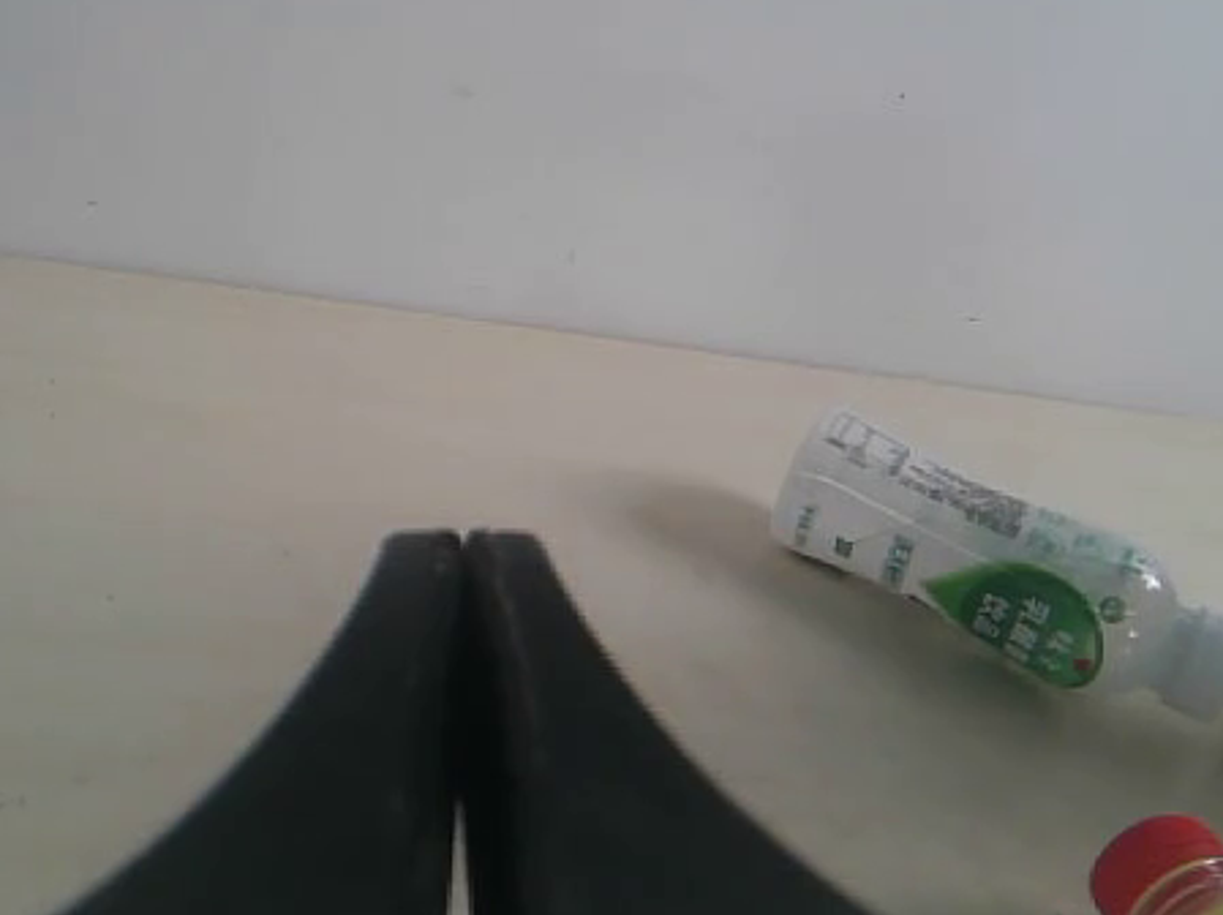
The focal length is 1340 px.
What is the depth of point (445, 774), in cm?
8.9
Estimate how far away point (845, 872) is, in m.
0.416
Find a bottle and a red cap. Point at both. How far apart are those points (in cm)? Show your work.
Bottle: pixel (1077, 605), depth ≈ 50.7 cm
Red cap: pixel (1167, 842), depth ≈ 38.0 cm
Offset across the image ≈ 4.8 cm
Depth offset = 50.7 − 38.0 = 12.7 cm
Total distance = √(offset across the image² + depth offset²) = √(4.8² + 12.7²) = 13.6 cm
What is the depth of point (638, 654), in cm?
49.1
